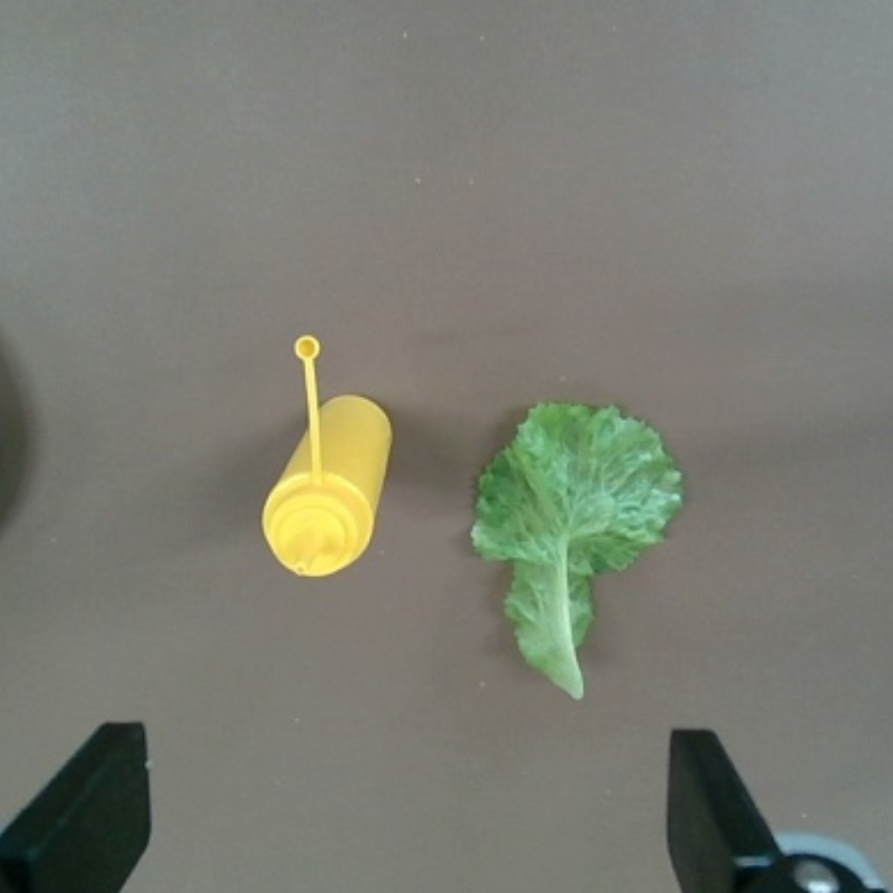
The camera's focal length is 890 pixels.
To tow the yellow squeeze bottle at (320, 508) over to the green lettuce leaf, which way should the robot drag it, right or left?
right

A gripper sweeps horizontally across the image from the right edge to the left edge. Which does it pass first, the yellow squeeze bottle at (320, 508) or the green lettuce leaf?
the green lettuce leaf

